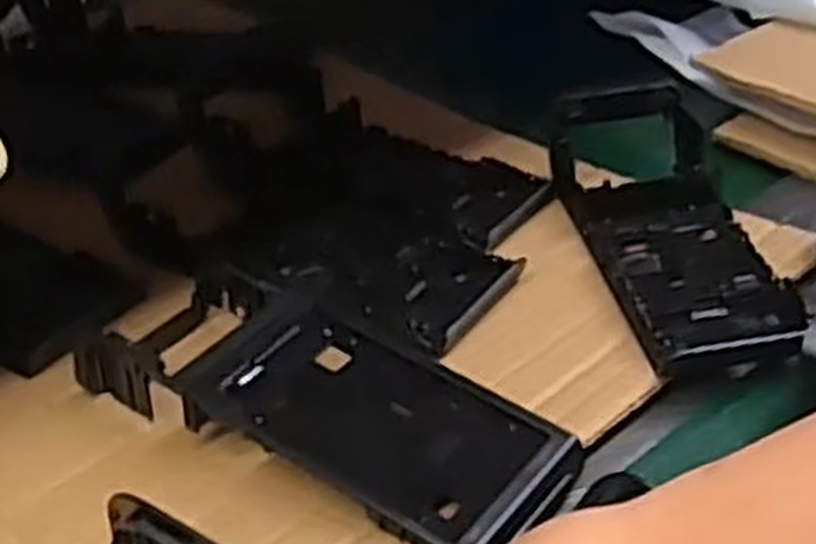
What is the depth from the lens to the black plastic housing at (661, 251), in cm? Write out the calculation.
Edge pixels: (592, 90), (746, 364)
Real span across the view ~ 15.4 cm
Span in pixels = sqrt((746 - 592)**2 + (364 - 90)**2) = 314 px
Focal length ~ 1120 px
Distance = focal length * real span / span in pixels = 1120 * 15.4 / 314 = 54.9 cm
